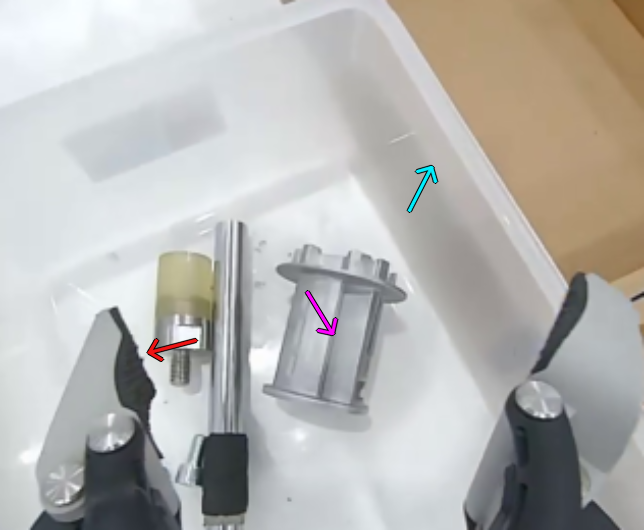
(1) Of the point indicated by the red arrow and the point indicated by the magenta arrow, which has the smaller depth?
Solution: point indicated by the magenta arrow
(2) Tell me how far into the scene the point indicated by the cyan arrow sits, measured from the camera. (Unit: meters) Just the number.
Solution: 0.19
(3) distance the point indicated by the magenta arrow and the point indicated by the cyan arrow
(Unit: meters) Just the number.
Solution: 0.08
